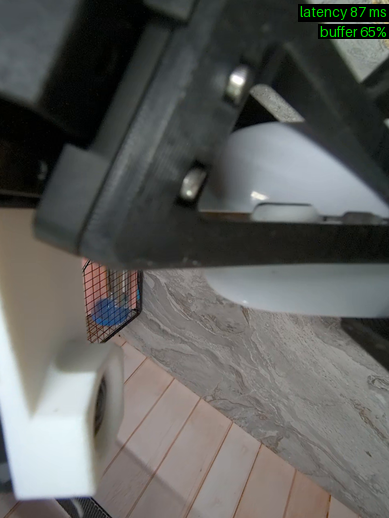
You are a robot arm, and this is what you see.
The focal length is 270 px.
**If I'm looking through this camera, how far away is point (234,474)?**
about 56.9 cm

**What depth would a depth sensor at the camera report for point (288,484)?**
about 57.6 cm

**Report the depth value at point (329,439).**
about 49.6 cm

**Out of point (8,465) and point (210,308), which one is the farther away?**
point (210,308)

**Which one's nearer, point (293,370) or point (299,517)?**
point (293,370)

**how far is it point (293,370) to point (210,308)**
about 15.4 cm

